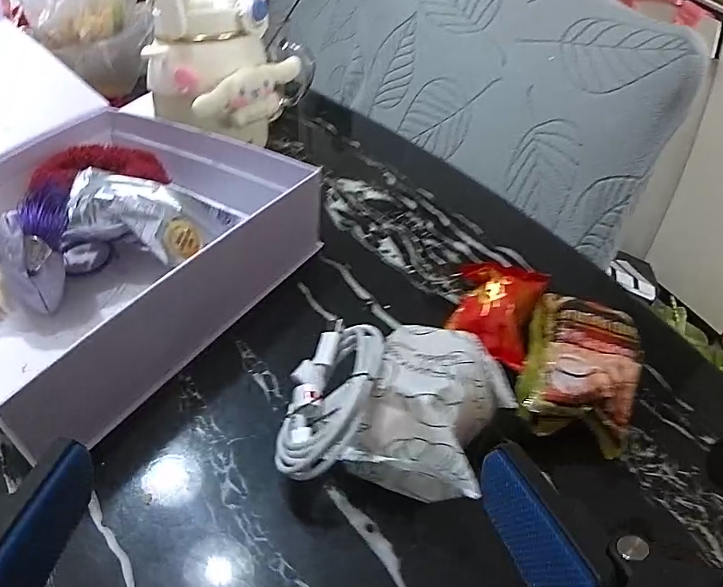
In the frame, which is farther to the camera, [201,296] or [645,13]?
[645,13]

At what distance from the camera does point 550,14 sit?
1.462 feet

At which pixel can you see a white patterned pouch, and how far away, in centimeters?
[424,417], 17.8 centimeters

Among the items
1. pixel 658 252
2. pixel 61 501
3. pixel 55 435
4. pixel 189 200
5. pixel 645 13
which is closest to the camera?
pixel 61 501

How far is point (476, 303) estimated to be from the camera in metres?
0.26

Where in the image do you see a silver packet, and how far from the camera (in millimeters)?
(124, 209), 249 millimeters

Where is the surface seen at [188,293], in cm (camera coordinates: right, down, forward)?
(-8.2, 0.0, 22.1)

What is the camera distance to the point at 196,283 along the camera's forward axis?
224 millimetres

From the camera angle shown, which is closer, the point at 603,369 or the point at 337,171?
the point at 603,369

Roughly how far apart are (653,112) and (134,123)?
45.1 centimetres

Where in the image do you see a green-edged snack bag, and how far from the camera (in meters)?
(589, 378), 0.211 meters

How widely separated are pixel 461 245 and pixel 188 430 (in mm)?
225

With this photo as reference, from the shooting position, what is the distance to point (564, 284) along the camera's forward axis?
1.076 feet

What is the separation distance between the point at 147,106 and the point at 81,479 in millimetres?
432

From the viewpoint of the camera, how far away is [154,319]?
0.677 ft

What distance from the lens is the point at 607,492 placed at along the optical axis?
20.9 centimetres

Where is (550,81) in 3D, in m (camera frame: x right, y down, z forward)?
(0.201, -0.214, 0.444)

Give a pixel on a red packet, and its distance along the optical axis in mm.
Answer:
(496, 307), 254 mm

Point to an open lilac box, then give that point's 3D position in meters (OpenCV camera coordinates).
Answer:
[156, 322], at (-0.092, 0.013, 0.208)

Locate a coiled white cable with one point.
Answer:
(325, 402)

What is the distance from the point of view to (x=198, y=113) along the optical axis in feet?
1.03

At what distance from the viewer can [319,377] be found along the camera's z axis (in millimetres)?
202

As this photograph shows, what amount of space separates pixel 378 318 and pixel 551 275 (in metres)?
0.14
